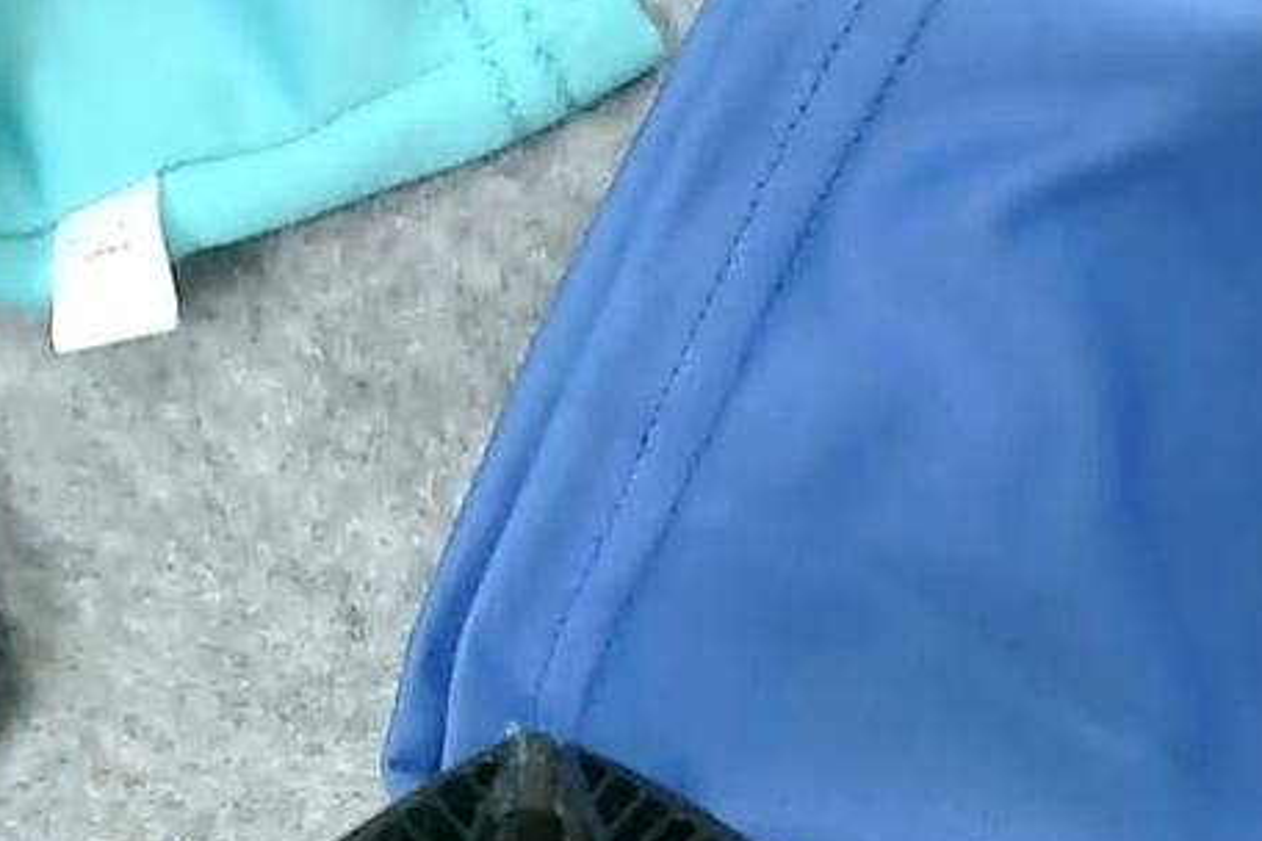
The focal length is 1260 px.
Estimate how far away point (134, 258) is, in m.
0.14
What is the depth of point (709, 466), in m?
0.15
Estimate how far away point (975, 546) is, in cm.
15.3
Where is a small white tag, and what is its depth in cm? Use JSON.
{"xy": [117, 297], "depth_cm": 14.1}
